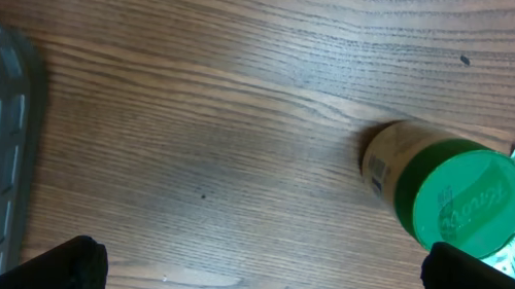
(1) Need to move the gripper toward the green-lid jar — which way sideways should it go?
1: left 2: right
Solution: 2: right
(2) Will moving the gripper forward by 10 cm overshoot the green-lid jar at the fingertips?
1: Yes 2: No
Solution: 1: Yes
